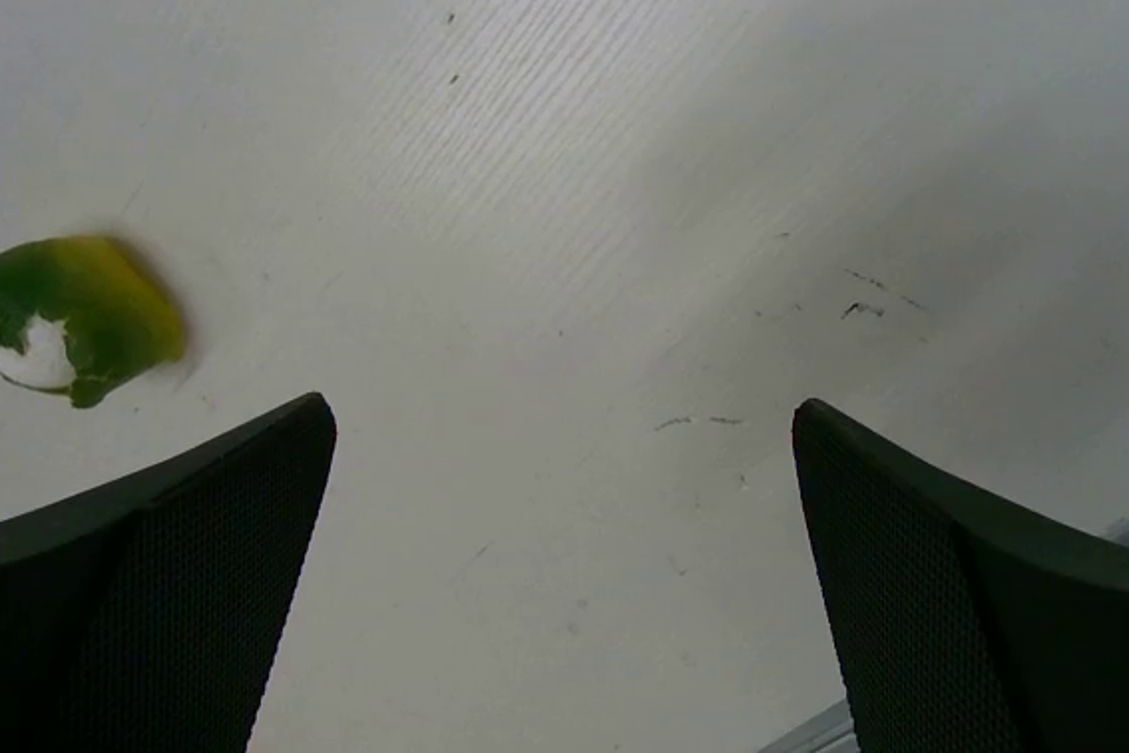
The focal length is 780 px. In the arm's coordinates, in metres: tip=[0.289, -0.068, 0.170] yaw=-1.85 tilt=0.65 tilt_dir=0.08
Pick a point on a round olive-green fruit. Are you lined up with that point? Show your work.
Round olive-green fruit: pixel (66, 319)
Where the gripper would land if lowered vertically: (686, 255)
Error right in the image ~ -0.249 m
Error up in the image ~ -0.032 m
Image right, in the arm's axes = (cos(yaw), sin(yaw)) = (cos(-1.85), sin(-1.85)) = (-0.276, -0.961)
Image up, in the arm's axes = (-sin(yaw), cos(yaw)) = (0.961, -0.276)
Move = error right * image right + error up * image up = -0.249 * (-0.276, -0.961) + (-0.032) * (0.961, -0.276) = (0.038, 0.248) m
Target = tip + move = (0.289, -0.068) + (0.038, 0.248) = (0.327, 0.180) m
Distance to move = sqrt(0.038**2 + 0.248**2) = 0.251 m
Lined up (within 0.02 m)? 0.251 >= 0.02, so no
